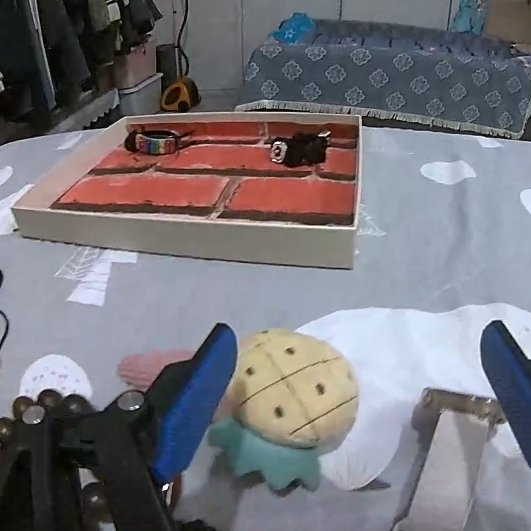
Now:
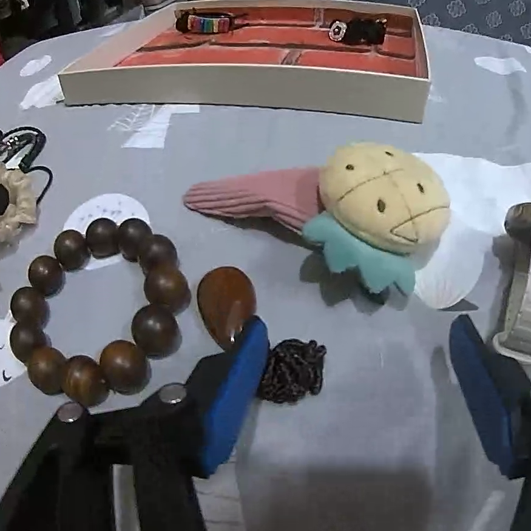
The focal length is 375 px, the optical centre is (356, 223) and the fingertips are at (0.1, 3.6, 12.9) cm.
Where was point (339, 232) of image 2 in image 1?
[241, 435]
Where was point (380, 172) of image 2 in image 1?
[279, 377]
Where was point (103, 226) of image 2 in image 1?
[51, 398]
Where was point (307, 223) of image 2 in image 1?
[211, 427]
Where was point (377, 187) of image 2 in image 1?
[275, 394]
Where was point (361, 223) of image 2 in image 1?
[262, 427]
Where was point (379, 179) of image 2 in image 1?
[277, 384]
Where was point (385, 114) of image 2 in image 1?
[315, 263]
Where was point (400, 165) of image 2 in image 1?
[301, 364]
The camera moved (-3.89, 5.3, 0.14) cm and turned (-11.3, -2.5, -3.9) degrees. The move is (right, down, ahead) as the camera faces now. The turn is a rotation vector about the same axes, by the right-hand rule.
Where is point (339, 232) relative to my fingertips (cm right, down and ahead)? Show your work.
Same point in image 1: (241, 435)
Lens distortion: too large to triangulate
Depth ≈ 14.5 cm
Right of the camera = (x − centre x) × depth ÷ focal length = (339 − 356) × 14.5 ÷ 375 = -0.7 cm
Down from the camera = (y − centre y) × depth ÷ focal length = (232 − 223) × 14.5 ÷ 375 = 0.3 cm
Offset = (right, down, depth) − fingertips = (-0.7, 0.3, 14.5) − (0.1, 3.6, 12.9) = (-0.8, -3.3, 1.6) cm
If I closed now, would that point be between the fingertips? no
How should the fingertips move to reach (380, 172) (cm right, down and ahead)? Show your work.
Same point in image 1: (279, 377)
Lens distortion: too large to triangulate
Depth ≈ 15.3 cm
Right of the camera = (x − centre x) × depth ÷ focal length = (380 − 356) × 15.3 ÷ 375 = 1.0 cm
Down from the camera = (y − centre y) × depth ÷ focal length = (172 − 223) × 15.3 ÷ 375 = -2.1 cm
Offset = (right, down, depth) − fingertips = (1.0, -2.1, 15.3) − (0.1, 3.6, 12.9) = (0.9, -5.7, 2.4) cm
If I closed now, would that point be between the fingertips? no
